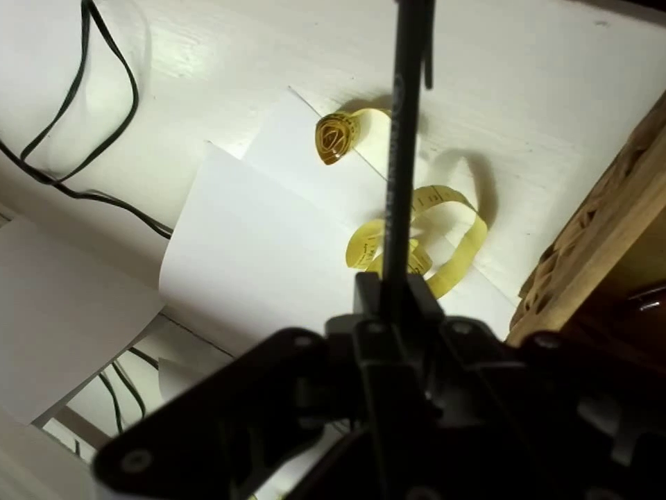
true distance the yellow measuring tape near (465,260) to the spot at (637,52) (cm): 17.4
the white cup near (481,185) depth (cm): Not visible
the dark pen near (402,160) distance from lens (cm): 14.2
